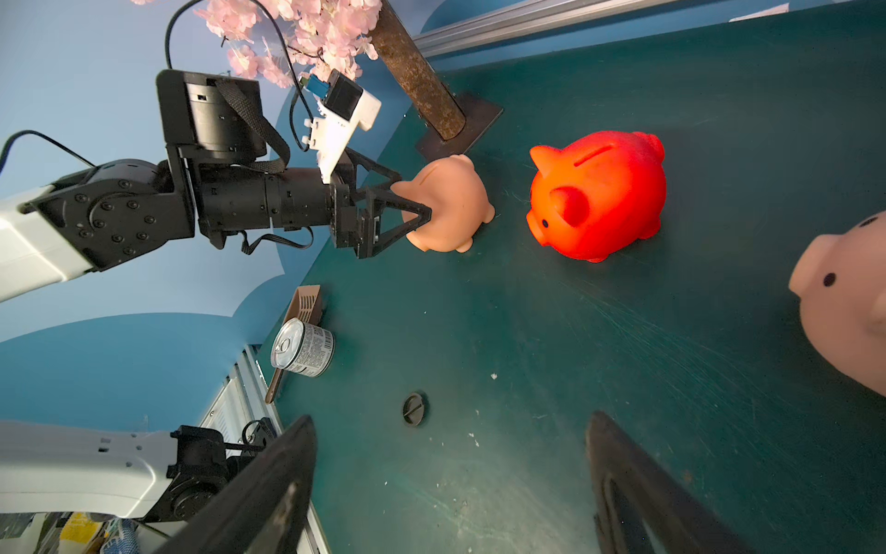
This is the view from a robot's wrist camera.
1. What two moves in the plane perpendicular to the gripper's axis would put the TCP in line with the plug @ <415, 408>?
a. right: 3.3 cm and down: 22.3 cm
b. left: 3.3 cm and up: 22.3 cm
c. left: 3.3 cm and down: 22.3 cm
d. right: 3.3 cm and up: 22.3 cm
c. left: 3.3 cm and down: 22.3 cm
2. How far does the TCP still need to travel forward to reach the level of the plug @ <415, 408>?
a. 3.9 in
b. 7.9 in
b. 7.9 in
